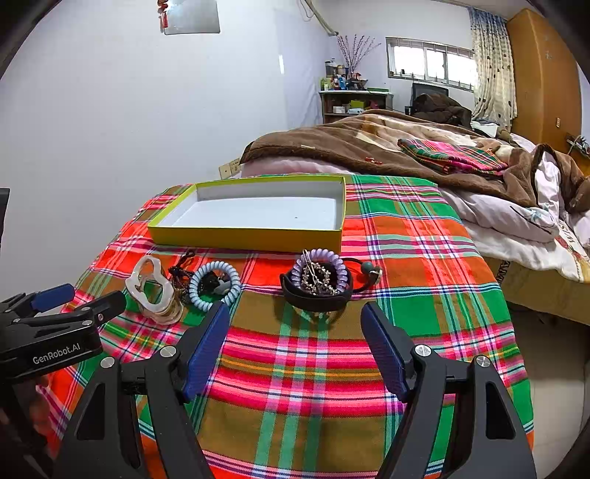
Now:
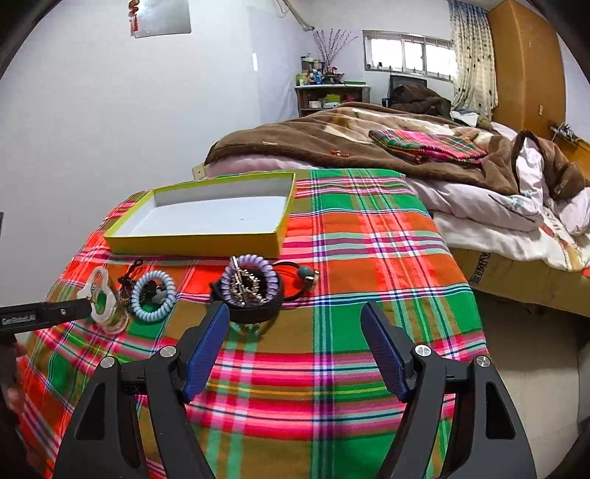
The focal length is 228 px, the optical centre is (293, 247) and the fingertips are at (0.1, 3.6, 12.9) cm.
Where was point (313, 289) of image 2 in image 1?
[375, 283]
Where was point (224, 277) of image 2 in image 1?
[294, 269]
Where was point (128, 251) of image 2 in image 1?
[174, 242]
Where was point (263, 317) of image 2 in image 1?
[336, 306]
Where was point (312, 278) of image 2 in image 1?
[377, 272]
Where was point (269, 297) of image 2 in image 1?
[340, 288]
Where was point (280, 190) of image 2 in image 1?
[331, 192]
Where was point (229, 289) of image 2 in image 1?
[300, 280]
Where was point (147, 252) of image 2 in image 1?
[196, 243]
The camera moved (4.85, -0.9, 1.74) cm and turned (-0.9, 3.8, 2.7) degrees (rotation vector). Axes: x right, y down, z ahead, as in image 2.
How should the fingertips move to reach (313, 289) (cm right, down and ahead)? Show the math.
In image 1: (375, 283)
Lens distortion: too large to triangulate
Depth ≈ 19.5 cm
Right of the camera = (x - centre x) · depth / focal length = (313 - 293) · 19.5 / 228 = 1.7 cm
Down from the camera = (y - centre y) · depth / focal length = (289 - 247) · 19.5 / 228 = 3.6 cm
Offset = (right, down, depth) - fingertips = (1.7, 3.6, 19.5) - (0.1, 3.6, 12.9) = (1.6, 0.0, 6.6) cm
Would the fingertips close on that exact spot? no
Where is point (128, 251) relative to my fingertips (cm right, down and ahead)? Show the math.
In image 1: (174, 242)
Lens distortion: too large to triangulate
Depth ≈ 26.0 cm
Right of the camera ≈ -23.2 cm
Down from the camera ≈ 0.5 cm
Offset = (right, down, depth) - fingertips = (-23.2, 0.5, 26.0) - (0.1, 3.6, 12.9) = (-23.3, -3.1, 13.1) cm
Would the fingertips close on that exact spot? no
